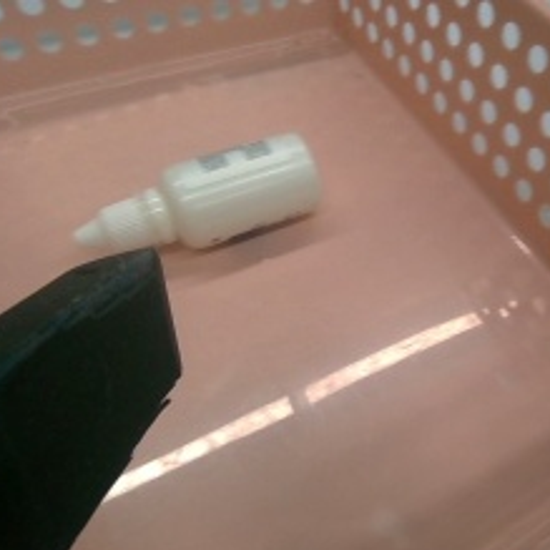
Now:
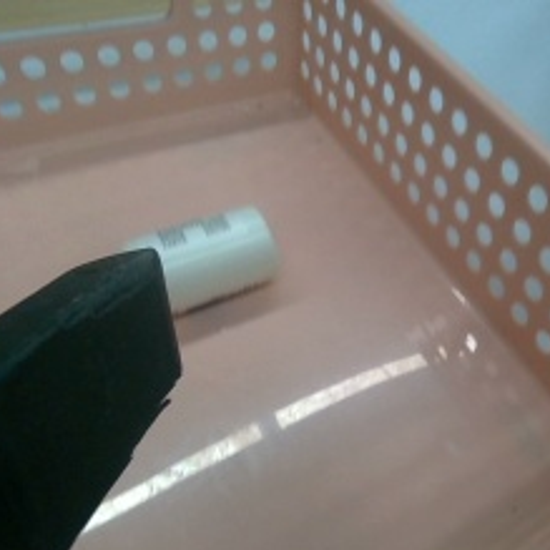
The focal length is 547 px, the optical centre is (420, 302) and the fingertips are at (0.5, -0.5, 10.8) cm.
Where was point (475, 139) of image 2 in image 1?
[528, 52]
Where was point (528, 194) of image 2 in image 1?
out of view
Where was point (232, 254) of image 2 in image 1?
[273, 185]
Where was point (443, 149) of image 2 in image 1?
[491, 69]
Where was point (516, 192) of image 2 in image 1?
out of view
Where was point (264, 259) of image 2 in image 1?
[306, 191]
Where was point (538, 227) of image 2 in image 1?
out of view
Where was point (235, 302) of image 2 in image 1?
[277, 233]
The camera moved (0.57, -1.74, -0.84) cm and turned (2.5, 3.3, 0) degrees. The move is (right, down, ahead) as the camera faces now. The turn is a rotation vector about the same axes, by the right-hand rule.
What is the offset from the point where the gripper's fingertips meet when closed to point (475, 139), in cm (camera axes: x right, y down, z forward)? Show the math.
Match in image 1: (528, 52)
Lens distortion: small
Without the rotation = (528, 52) rotated by (-2.5, -3.3, 0) degrees = (494, 83)
Disparity in y = 83 - 139 = -56 px
Pixels from centre = 83 - 302 = -219 px
Depth = (focal length * move down - pixels from centre * move ahead) / disparity = (547 * (-1.74) - (-219) * (-0.84)) / (-56) = (-951.78 - 183.96) / (-56) = -1135.74 / (-56) = 20.3 cm
Right of the camera = (x - centre x) * depth / focal length = (475 - 420) * 20.3 / 547 = 2.0 cm
Down from the camera = (y - centre y) * depth / focal length = (139 - 302) * 20.3 / 547 = -6.0 cm
Offset = (right, down, depth) - fingertips = (2.0, -6.0, 20.3) - (0.5, -0.5, 10.8) = (1.5, -5.5, 9.5) cm
Between the fingers? no
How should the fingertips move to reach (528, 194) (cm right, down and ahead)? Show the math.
Match in image 1: out of view, so can't triangulate
Depth by eye ≈ 18.7 cm
Right of the camera = (x - centre x) * depth / focal length = (528 - 420) * 18.7 / 547 = 3.7 cm
Down from the camera = (y - centre y) * depth / focal length = (194 - 302) * 18.7 / 547 = -3.7 cm
Offset = (right, down, depth) - fingertips = (3.7, -3.7, 18.7) - (0.5, -0.5, 10.8) = (3.2, -3.2, 7.9) cm
Between the fingers? no
